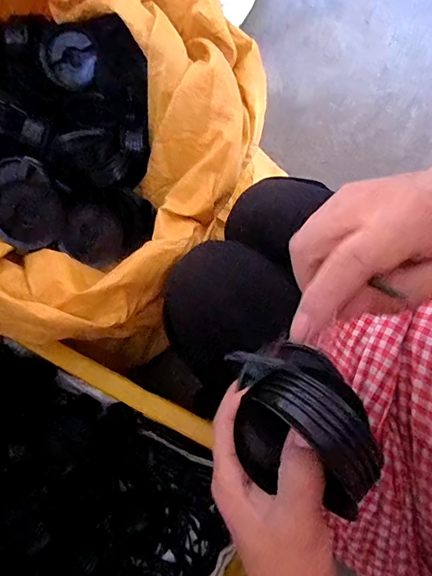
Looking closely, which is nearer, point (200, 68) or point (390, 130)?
point (200, 68)

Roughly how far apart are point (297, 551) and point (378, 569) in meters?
0.212

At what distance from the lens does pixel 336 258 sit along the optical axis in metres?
0.182

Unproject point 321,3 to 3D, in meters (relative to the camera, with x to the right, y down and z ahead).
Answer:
(0.266, -0.717, 1.006)

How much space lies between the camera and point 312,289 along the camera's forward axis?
0.187 meters

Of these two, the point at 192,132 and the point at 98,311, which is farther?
the point at 192,132

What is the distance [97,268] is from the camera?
49.2cm

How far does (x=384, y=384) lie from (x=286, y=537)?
17.8cm

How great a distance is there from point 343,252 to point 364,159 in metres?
0.813

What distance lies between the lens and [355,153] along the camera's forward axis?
903 mm

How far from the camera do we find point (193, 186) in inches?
18.75

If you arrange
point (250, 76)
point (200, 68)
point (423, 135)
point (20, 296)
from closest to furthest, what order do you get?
1. point (20, 296)
2. point (200, 68)
3. point (250, 76)
4. point (423, 135)

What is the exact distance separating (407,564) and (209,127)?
478 mm

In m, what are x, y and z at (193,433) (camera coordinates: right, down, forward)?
(-0.026, 0.166, 0.455)

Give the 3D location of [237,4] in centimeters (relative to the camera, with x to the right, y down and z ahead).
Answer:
(4.9, -65.1, 91.7)

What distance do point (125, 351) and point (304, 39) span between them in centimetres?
87.9

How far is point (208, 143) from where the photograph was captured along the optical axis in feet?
1.607

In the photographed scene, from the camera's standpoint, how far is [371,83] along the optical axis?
96.4cm

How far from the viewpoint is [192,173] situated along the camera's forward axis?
47.7cm

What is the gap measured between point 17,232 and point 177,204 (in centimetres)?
18.6

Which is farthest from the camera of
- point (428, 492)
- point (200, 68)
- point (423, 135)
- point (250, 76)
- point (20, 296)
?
point (423, 135)

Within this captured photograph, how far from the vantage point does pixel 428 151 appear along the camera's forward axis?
911 mm

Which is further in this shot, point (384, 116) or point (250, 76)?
point (384, 116)
